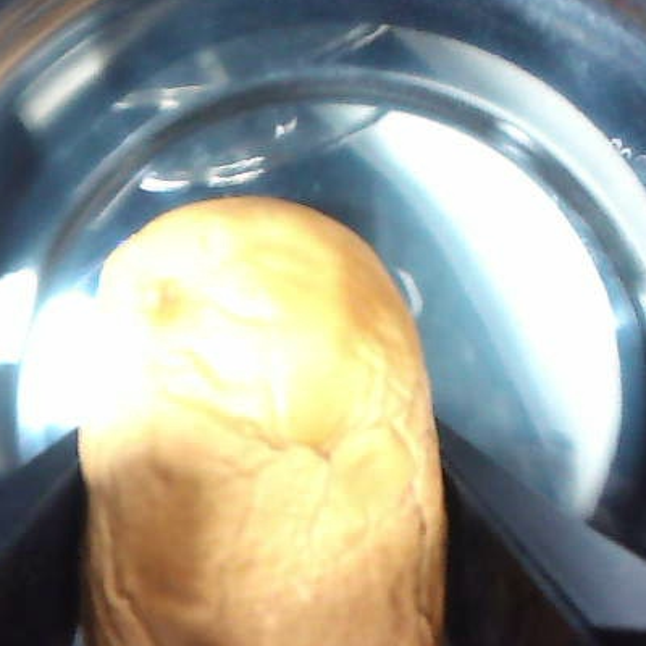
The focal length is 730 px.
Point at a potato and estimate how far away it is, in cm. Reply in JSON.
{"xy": [262, 440], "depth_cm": 8.6}
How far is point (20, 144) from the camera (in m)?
0.138
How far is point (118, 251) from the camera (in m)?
0.103
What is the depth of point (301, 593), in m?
0.083
